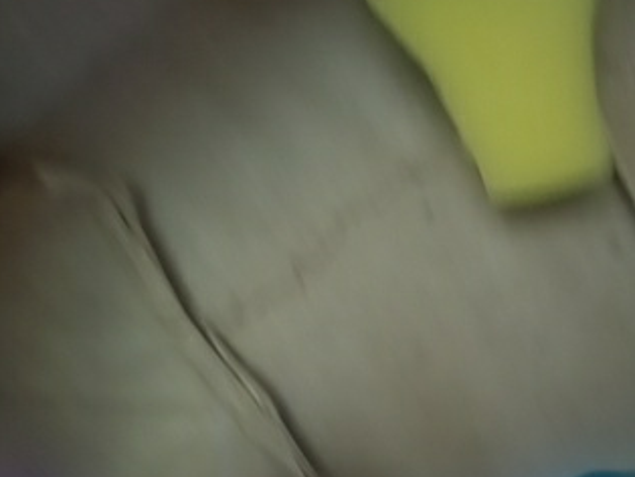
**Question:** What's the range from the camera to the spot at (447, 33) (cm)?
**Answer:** 14.0

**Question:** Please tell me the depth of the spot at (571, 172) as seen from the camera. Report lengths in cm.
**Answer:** 13.9

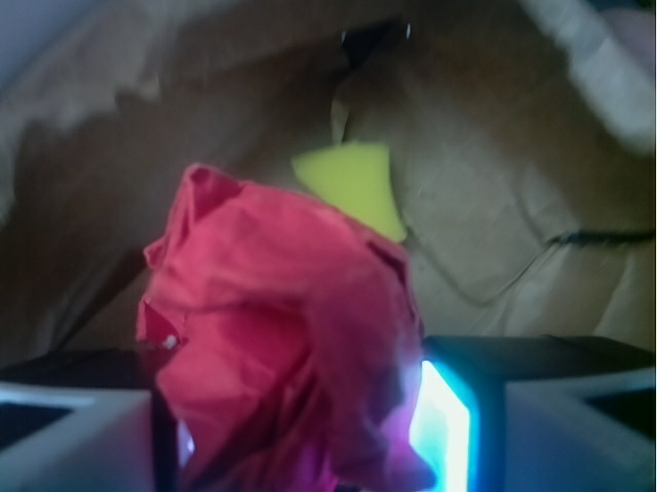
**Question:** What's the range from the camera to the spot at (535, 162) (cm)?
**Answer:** 18.4

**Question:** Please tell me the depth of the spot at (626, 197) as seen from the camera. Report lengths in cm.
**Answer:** 17.7

